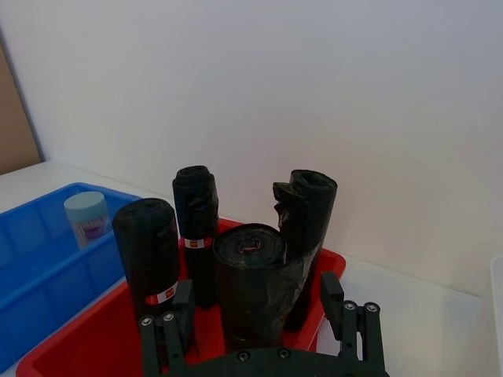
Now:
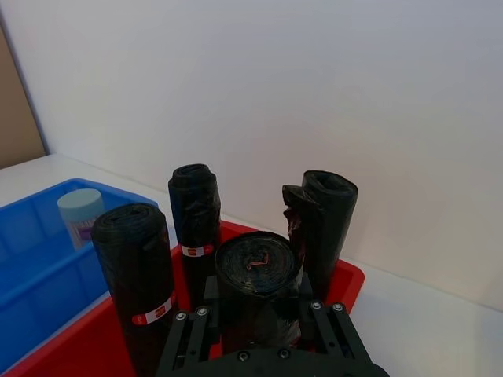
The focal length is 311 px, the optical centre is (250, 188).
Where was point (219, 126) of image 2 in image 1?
[213, 132]
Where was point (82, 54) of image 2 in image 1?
[80, 65]
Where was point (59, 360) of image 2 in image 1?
[79, 338]
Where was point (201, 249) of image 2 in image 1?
[202, 241]
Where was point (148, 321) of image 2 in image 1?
[159, 301]
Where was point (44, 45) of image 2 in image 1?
[42, 56]
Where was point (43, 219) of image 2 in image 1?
[48, 221]
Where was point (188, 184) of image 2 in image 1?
[190, 183]
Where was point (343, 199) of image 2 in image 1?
[324, 192]
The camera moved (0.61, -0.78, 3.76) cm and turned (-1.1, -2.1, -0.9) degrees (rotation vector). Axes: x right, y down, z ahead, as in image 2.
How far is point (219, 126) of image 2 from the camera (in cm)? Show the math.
In image 1: (213, 132)
Lens distortion: small
Corrected for the turn = (213, 132) rotated by (1.1, 2.1, 0.9) degrees = (225, 126)
Shift in x = 225 - 219 = 6 px, too small to triangulate
Depth ~ 44.2 cm
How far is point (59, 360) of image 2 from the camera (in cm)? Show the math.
In image 1: (79, 338)
Lens distortion: small
Corrected for the turn = (79, 338) rotated by (1.1, 2.1, 0.9) degrees = (93, 325)
Shift in y = 325 - 360 = -35 px
Pixels from centre = 325 - 188 = 137 px
Depth = (focal length * move down - pixels from centre * move ahead) / shift = (311 * (-0.78) - 137 * 3.76) / (-35) = (-242.58 - 515.12) / (-35) = -757.7 / (-35) = 21.6 cm
